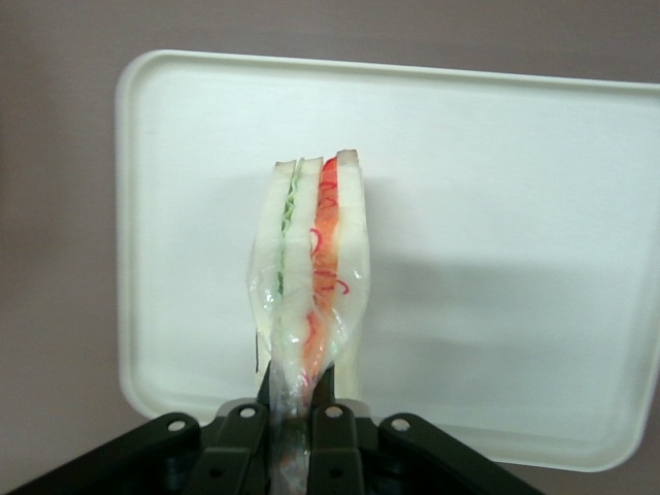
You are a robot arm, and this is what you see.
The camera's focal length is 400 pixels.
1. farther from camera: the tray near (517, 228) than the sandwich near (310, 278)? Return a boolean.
true
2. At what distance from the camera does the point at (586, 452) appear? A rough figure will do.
approximately 296 mm
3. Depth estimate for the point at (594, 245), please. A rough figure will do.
approximately 269 mm
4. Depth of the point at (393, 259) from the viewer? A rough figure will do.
approximately 281 mm
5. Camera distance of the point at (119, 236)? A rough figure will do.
approximately 294 mm
